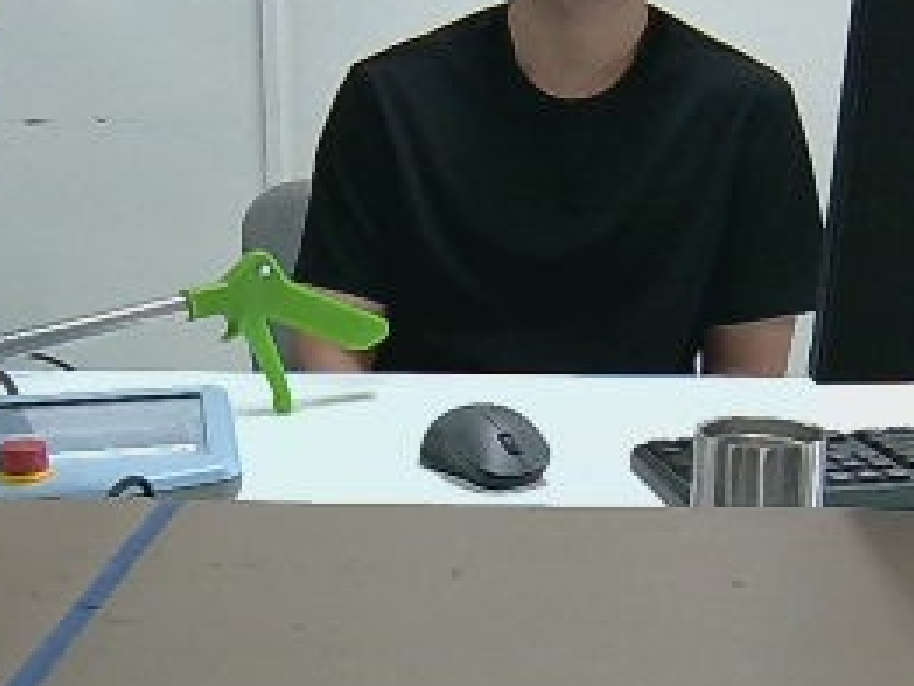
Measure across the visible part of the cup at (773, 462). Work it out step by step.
True size ≈ 5.5 cm
Endpoints: (695, 462), (824, 462)
Size in the image = 824 - 695 = 129 px
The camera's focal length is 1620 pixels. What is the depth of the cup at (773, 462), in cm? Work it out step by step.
Distance from the camera = focal length × true size / size in the image = 1620 × 5.5 / 129 = 69.1 cm
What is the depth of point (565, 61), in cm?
149.1
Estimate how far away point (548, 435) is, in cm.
116.6
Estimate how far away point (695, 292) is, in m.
1.515
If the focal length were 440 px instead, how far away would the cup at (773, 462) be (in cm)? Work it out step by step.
Distance from the camera = focal length × true size / size in the image = 440 × 5.5 / 129 = 18.8 cm
